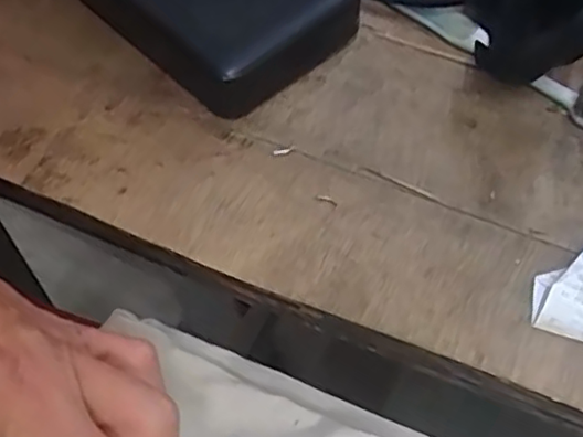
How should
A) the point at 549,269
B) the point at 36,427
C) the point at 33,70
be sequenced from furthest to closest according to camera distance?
the point at 33,70, the point at 549,269, the point at 36,427

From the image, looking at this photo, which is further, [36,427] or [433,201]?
[433,201]

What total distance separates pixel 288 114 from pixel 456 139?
63 millimetres

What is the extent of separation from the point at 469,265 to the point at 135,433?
113 mm

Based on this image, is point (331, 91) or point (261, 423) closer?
point (261, 423)

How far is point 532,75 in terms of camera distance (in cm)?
25.1

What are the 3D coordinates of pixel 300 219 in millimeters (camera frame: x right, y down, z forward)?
(3, 0, 235)

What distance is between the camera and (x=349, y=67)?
273mm

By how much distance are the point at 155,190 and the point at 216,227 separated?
0.091 feet

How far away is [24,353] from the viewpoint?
188mm

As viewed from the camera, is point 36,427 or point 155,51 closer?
point 36,427

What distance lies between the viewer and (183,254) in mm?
228

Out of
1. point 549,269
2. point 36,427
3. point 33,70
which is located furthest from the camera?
point 33,70

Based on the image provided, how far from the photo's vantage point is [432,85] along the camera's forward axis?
26.7 cm

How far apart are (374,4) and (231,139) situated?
92mm

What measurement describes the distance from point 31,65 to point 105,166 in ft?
0.197

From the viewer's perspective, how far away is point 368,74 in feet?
0.892

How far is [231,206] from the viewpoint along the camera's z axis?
0.238 meters

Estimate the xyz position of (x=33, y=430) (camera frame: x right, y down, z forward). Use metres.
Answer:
(-0.063, 0.052, 0.176)

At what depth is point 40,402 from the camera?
0.180 meters

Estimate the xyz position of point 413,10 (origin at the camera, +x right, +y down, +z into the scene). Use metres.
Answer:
(0.051, -0.086, 0.284)

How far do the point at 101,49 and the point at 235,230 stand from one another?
104mm

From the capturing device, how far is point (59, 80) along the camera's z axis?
0.887ft
